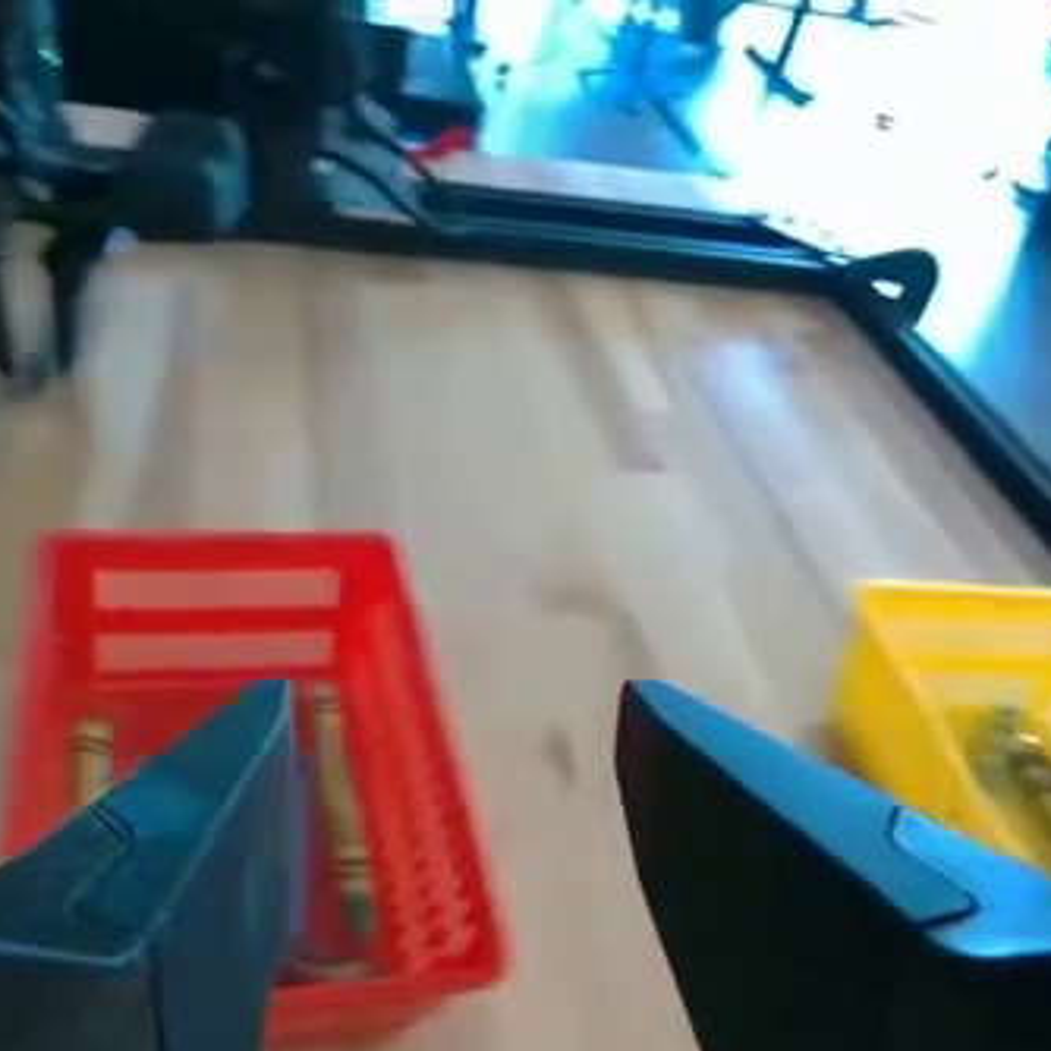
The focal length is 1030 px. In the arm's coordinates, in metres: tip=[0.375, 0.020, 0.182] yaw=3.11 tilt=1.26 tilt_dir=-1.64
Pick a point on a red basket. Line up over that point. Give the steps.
Red basket: at (215, 652)
Going straight down, the gripper lands: below the picture
Offset right in the picture ≈ -0.049 m
Offset up in the picture ≈ 0.174 m
Picture right, in the arm's axes = (cos(yaw), sin(yaw)) = (cos(3.11), sin(3.11)) = (-1.000, 0.032)
Picture up, in the arm's axes = (-sin(yaw), cos(yaw)) = (-0.032, -1.000)
Move = offset right × picture right + offset up × picture up = -0.049 × (-1.000, 0.032) + 0.174 × (-0.032, -1.000) = (0.043, -0.176) m
New position = tip + move = (0.375, 0.020) + (0.043, -0.176) = (0.418, -0.156) m
Distance to move = √(0.043² + (-0.176)²) = 0.181 m
Lined up to begin with (within 0.02 m)? 0.181 ≥ 0.02, so no
